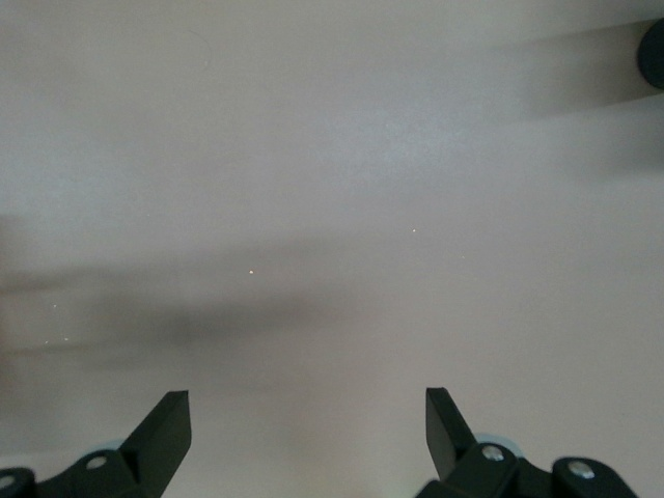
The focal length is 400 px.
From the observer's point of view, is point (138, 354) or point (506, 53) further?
point (138, 354)

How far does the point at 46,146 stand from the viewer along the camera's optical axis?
580 mm

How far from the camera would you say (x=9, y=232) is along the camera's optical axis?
60.2 centimetres

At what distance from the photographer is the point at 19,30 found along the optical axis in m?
0.56

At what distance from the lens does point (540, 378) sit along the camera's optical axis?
2.012ft

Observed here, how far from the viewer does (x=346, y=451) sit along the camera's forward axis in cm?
64.3

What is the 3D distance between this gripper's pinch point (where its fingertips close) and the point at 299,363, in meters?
0.47

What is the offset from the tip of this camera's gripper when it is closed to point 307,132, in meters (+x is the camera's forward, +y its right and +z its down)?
(0.402, -0.027, -0.227)

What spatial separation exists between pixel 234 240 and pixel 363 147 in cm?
23.0

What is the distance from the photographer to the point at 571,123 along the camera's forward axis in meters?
0.55

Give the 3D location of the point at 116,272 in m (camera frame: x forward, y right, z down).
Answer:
(0.607, -0.331, 0.033)

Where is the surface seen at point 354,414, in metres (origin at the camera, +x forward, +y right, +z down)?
(0.632, 0.031, 0.259)

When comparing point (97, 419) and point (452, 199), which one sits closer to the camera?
point (452, 199)

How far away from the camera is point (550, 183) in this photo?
1.859ft

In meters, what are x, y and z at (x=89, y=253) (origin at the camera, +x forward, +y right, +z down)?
(0.603, -0.370, 0.005)

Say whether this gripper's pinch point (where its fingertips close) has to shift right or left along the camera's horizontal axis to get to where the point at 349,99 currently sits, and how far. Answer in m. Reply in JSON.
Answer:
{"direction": "right", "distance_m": 0.031}

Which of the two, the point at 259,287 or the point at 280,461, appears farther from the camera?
the point at 280,461

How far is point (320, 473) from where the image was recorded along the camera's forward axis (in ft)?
2.13

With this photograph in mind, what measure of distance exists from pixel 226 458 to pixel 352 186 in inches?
18.96

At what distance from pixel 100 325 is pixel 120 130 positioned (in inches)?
11.78

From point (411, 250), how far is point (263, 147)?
260 mm

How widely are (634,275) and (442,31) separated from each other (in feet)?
1.46

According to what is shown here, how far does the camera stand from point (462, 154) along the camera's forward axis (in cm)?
56.4

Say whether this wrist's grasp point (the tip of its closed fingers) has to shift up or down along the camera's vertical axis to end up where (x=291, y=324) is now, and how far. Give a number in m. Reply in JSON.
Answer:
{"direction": "down", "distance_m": 0.052}

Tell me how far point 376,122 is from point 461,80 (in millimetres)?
129
